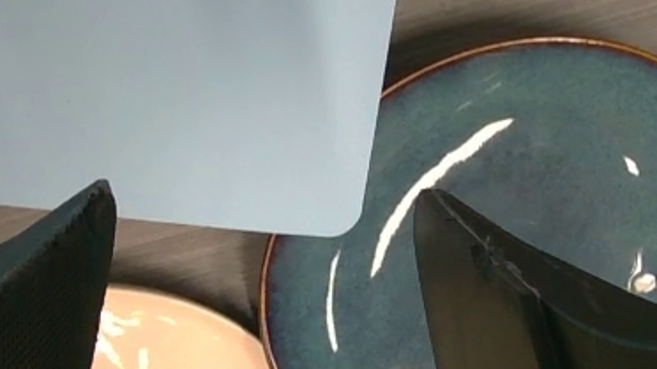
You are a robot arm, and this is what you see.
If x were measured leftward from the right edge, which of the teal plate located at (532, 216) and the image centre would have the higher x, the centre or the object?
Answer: the centre
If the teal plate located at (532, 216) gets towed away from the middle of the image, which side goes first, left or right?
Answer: right
